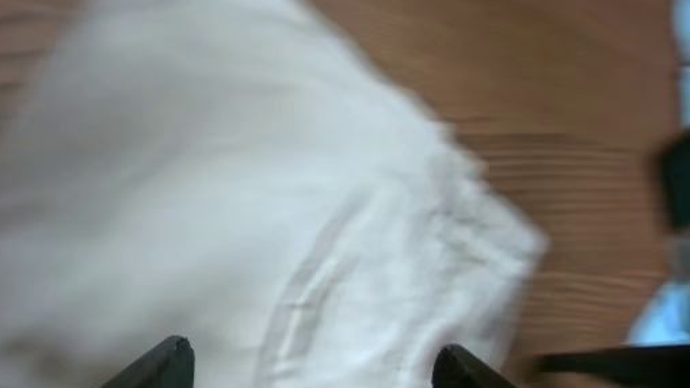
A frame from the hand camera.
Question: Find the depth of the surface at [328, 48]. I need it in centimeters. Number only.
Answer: 28.1

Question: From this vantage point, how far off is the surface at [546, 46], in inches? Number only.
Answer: 15.4

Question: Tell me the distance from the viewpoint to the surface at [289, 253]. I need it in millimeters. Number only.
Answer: 265

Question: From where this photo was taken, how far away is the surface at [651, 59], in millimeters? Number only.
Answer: 474

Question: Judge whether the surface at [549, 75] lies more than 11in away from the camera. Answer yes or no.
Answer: yes

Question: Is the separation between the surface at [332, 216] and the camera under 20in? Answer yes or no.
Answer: yes

